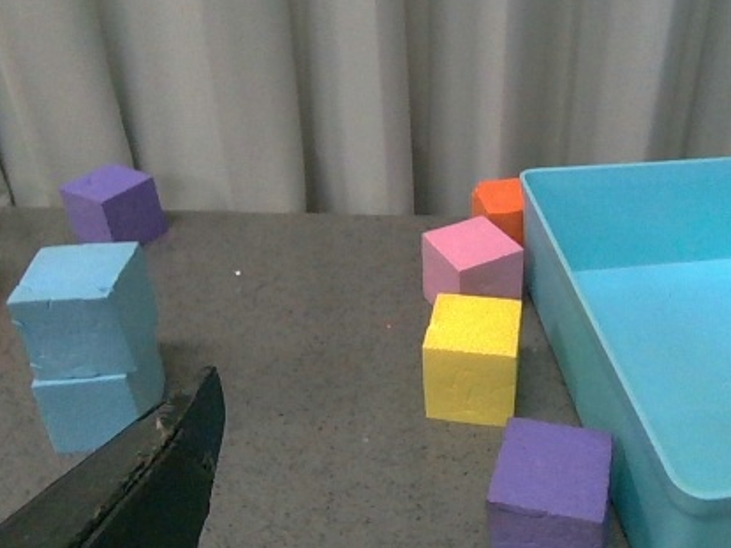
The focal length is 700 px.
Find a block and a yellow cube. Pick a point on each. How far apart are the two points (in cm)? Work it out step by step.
Block: pixel (550, 485), depth ≈ 35.5 cm
Yellow cube: pixel (471, 339), depth ≈ 44.7 cm
Difference in the image plane ≈ 7.0 cm
Depth difference = 44.7 - 35.5 = 9.2 cm
Total distance = √(difference in the image plane² + depth difference²) = √(7.0² + 9.2²) = 11.6 cm
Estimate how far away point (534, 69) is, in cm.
68.0
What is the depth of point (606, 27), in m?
0.652
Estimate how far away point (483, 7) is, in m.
0.636
